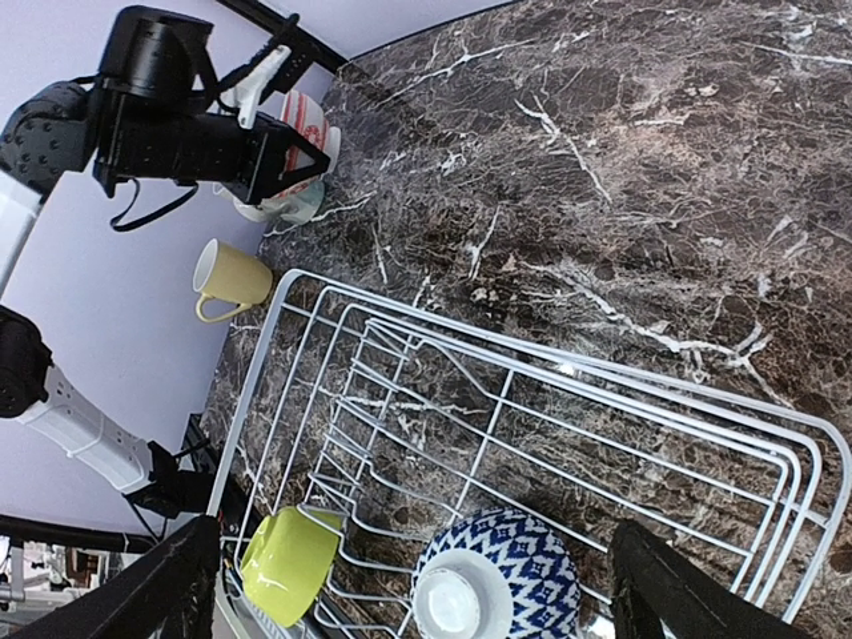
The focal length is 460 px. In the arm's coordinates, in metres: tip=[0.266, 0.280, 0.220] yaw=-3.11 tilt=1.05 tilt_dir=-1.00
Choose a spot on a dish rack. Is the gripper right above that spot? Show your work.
Dish rack: at (413, 420)
Where the gripper would land: (648, 504)
Gap right in the image ≈ -0.196 m
Gap up in the image ≈ 0.082 m
Image right, in the arm's axes = (cos(yaw), sin(yaw)) = (cos(-3.11), sin(-3.11)) = (-1.000, -0.032)
Image up, in the arm's axes = (-sin(yaw), cos(yaw)) = (0.032, -1.000)
Move = gap right × image right + gap up × image up = -0.196 × (-1.000, -0.032) + 0.082 × (0.032, -1.000) = (0.199, -0.076) m
New position = tip + move = (0.266, 0.280) + (0.199, -0.076) = (0.465, 0.204) m
Distance to move = √(0.199² + (-0.076)²) = 0.213 m
Lined up (within 0.02 m)? 0.213 ≥ 0.02, so no
